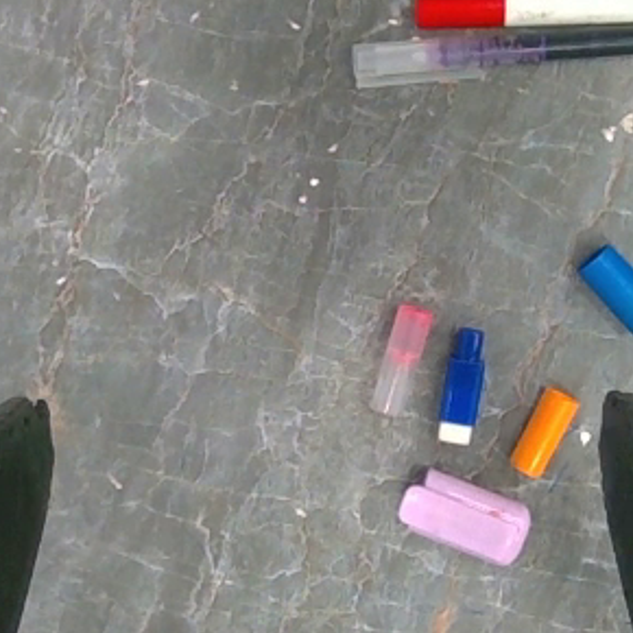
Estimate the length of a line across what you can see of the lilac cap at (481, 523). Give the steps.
Actual size ≈ 4.4 cm
Edge pixels: (404, 493), (524, 540)
Size in pixels = sqrt((524 - 404)^2 + (540 - 493)^2) = 129 px
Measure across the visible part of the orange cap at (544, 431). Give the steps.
Actual size ≈ 3.1 cm
Edge pixels: (524, 472), (563, 394)
Size in pixels = sqrt((563 - 524)^2 + (472 - 394)^2) = 87 px
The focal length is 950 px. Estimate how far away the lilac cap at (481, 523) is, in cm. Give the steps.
Depth = focal length * actual size / size in pixels = 950 * 4.4 / 129 = 32.4 cm
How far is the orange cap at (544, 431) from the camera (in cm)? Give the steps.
Depth = focal length * actual size / size in pixels = 950 * 3.1 / 87 = 33.9 cm
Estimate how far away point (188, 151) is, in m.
0.343
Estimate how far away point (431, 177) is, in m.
0.333
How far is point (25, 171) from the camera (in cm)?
35.2
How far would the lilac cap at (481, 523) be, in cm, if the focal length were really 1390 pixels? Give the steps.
Depth = focal length * actual size / size in pixels = 1390 * 4.4 / 129 = 47.4 cm
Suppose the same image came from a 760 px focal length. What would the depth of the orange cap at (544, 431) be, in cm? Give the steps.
Depth = focal length * actual size / size in pixels = 760 * 3.1 / 87 = 27.1 cm
